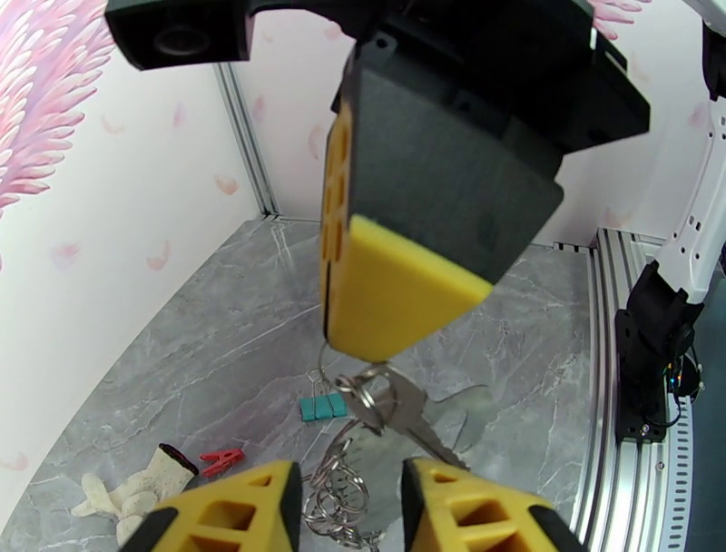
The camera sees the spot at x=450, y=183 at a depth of 75 mm.
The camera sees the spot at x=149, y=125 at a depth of 583 mm.
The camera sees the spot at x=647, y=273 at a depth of 298 mm.
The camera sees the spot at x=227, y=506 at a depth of 67 mm.
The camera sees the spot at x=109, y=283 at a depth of 558 mm.
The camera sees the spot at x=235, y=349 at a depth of 535 mm.
